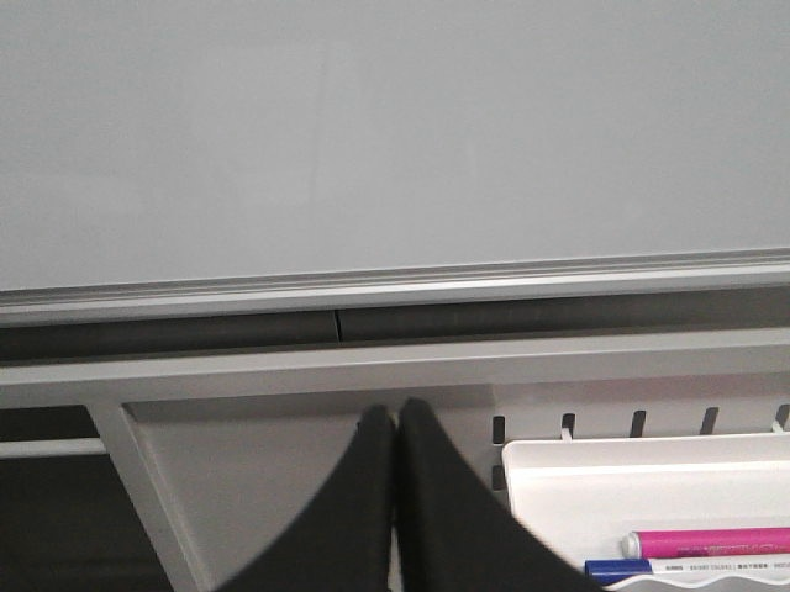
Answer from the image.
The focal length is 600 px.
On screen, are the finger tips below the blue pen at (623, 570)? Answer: No.
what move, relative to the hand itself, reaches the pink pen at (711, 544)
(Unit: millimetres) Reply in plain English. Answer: To get to the pink pen at (711, 544): 167 mm right, 173 mm down and 154 mm forward.
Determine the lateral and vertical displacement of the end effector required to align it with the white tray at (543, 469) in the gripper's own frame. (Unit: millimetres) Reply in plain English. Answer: Slide 89 mm right and 162 mm down.
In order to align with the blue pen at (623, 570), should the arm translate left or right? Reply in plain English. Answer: Right, I think.
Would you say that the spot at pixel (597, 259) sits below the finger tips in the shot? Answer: No.
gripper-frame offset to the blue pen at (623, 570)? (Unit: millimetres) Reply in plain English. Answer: Measured from the fingertips in the tool frame, the blue pen at (623, 570) lies 116 mm right, 177 mm down and 141 mm forward.
